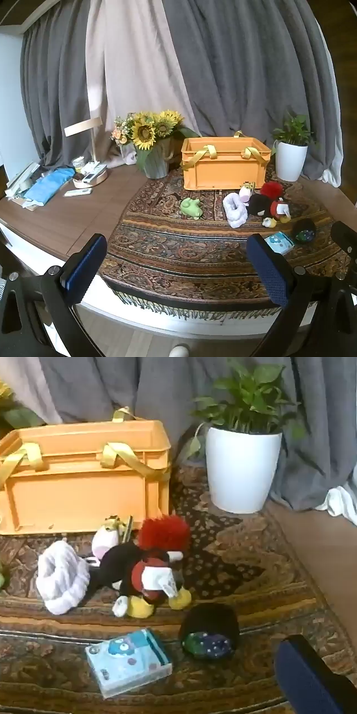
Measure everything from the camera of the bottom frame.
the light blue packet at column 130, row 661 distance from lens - 31 cm
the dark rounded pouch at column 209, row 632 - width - 6 cm
